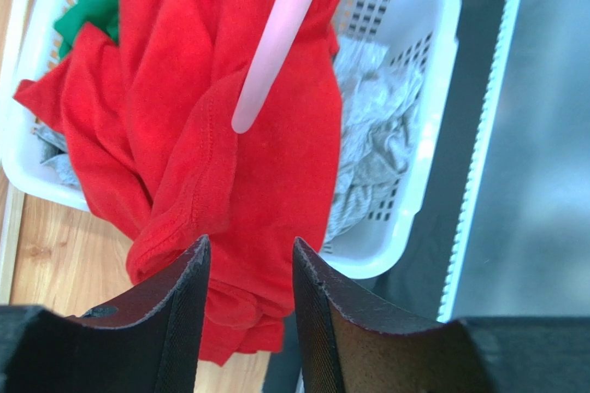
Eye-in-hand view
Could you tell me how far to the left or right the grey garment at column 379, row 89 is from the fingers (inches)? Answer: right 3.8 in
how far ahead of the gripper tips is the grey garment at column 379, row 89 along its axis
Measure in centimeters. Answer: around 15.9 cm
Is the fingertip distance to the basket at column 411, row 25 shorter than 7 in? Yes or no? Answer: no
